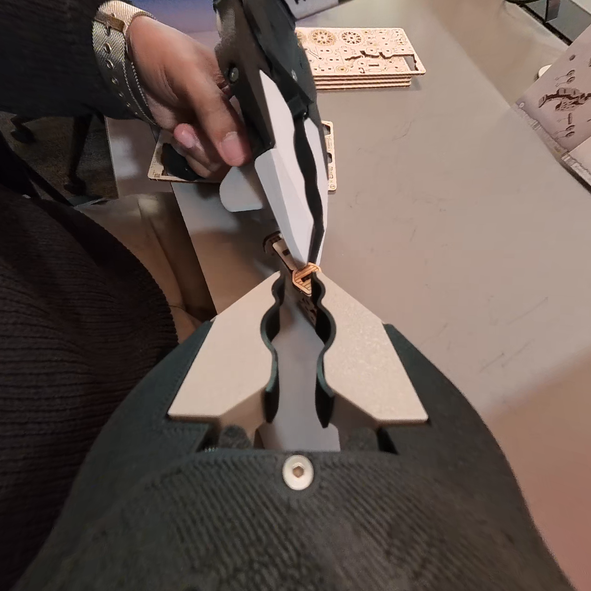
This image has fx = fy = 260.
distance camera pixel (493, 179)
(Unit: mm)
Somewhere near 255 millimetres.
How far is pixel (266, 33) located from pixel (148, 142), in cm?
They're about 69.1 centimetres apart.
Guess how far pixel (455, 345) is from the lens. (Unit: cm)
19.0 centimetres or so.
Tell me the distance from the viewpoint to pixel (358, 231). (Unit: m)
Roughly 0.222 metres.
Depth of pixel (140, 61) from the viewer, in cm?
Estimated at 17.0 centimetres.
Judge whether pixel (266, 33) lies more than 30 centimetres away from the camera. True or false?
False
